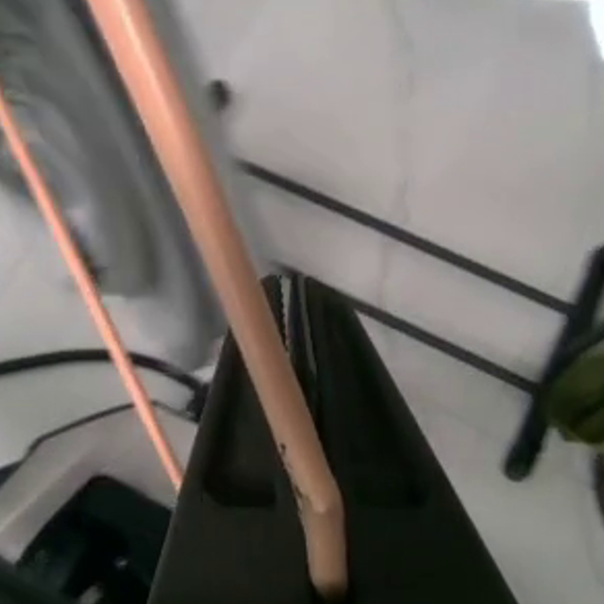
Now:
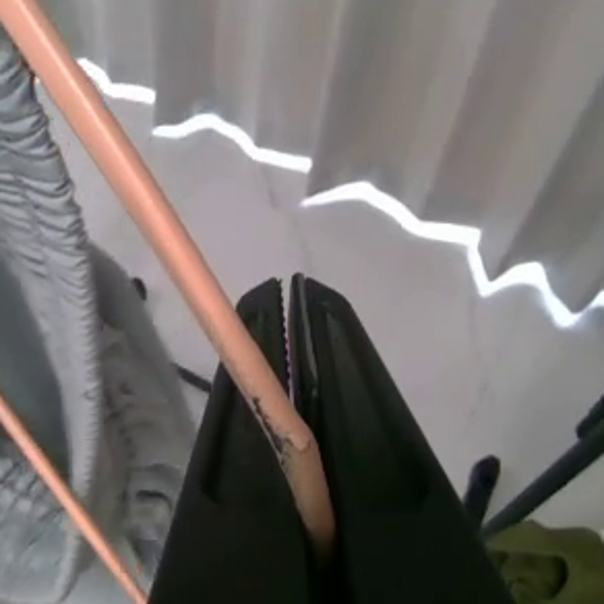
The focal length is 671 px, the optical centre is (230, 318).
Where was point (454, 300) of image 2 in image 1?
[573, 69]
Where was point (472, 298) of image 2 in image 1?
[595, 64]
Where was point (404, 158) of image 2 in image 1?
out of view
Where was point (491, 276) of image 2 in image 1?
out of view
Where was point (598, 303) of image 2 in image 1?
out of view
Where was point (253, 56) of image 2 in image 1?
out of view
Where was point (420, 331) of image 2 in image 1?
[534, 110]
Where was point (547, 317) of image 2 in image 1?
out of view
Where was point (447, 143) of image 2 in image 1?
out of view
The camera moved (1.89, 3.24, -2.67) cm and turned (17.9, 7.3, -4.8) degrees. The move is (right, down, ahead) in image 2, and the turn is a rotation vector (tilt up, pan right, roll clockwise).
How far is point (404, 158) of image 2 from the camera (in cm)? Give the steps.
Same point in image 1: out of view, so can't triangulate
Depth by eye ≈ 137.0 cm
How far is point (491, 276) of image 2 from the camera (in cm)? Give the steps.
Same point in image 1: out of view, so can't triangulate
Depth by eye ≈ 137.6 cm
